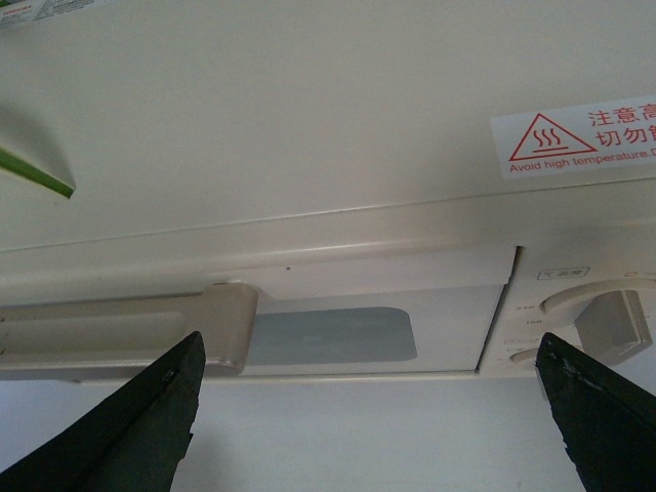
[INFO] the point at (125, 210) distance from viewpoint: 13.5 centimeters.
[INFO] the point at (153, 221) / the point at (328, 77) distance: 7.8 centimeters.
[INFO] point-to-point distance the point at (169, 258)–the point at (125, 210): 2.9 centimeters.
